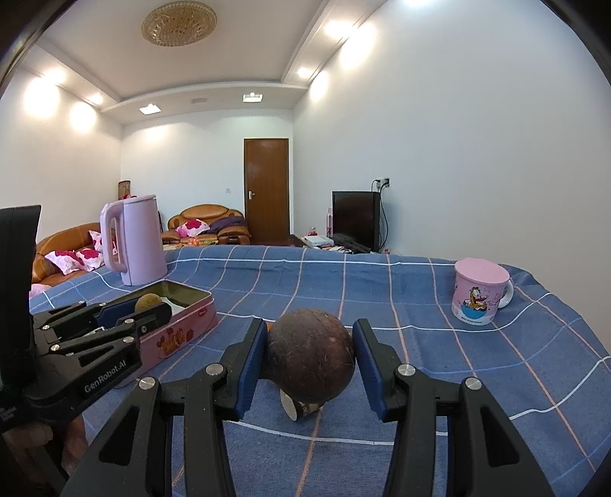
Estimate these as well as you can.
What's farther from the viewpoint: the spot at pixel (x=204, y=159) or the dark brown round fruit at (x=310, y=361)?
That would be the spot at pixel (x=204, y=159).
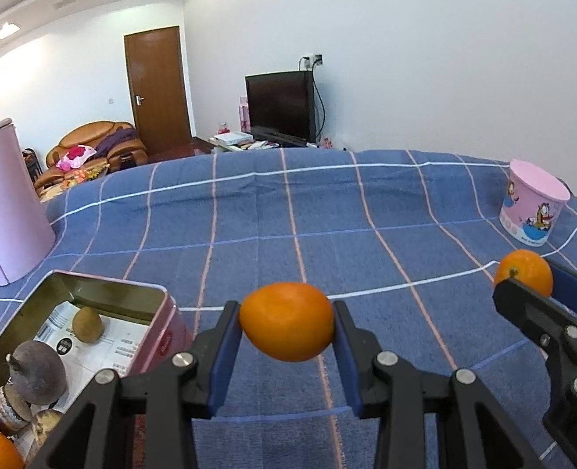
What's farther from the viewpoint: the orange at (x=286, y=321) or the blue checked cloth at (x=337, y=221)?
That would be the blue checked cloth.
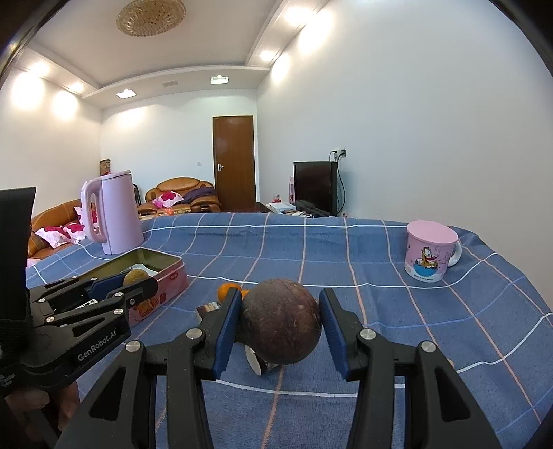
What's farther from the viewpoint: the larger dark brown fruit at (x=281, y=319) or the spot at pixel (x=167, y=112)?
That would be the spot at pixel (x=167, y=112).
